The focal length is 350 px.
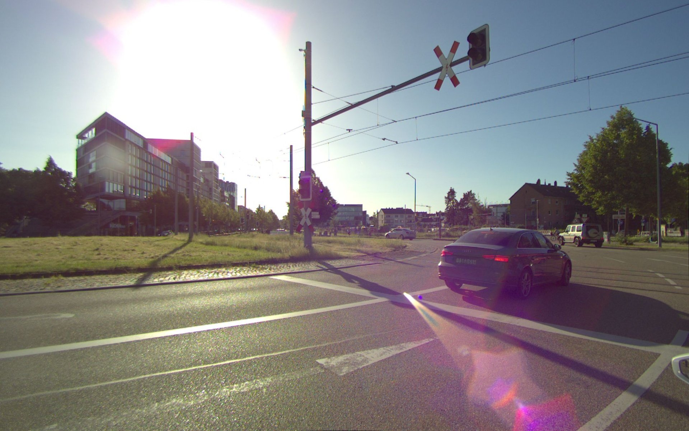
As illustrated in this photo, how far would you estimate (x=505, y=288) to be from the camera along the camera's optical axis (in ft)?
22.1

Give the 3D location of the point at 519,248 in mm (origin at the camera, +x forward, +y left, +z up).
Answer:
(7238, -3530, -600)

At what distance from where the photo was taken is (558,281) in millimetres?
8657

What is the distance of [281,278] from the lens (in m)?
9.15

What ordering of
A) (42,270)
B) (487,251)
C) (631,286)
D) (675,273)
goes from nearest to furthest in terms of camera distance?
1. (487,251)
2. (631,286)
3. (42,270)
4. (675,273)

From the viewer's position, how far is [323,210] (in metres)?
78.4

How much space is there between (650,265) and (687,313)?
28.7 feet

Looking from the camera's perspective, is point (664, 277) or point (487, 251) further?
point (664, 277)

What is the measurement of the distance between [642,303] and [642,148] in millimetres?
31282

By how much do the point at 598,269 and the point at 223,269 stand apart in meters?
11.9

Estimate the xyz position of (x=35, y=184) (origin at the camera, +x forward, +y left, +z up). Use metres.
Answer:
(54.90, 48.42, 5.03)

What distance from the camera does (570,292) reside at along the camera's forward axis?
760 cm

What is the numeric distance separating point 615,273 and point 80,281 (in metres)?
14.4

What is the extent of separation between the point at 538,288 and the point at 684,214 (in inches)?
3308

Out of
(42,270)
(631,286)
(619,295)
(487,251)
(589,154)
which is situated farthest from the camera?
(589,154)

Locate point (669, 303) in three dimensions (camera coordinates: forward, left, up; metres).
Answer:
(6.65, -6.07, -1.55)

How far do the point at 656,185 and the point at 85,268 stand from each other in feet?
135

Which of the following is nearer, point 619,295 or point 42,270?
point 619,295

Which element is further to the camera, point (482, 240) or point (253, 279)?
point (253, 279)

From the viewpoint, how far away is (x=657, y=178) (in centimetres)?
3014

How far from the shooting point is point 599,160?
3195cm

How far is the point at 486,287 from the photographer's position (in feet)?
21.7

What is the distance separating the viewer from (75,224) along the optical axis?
3079 inches
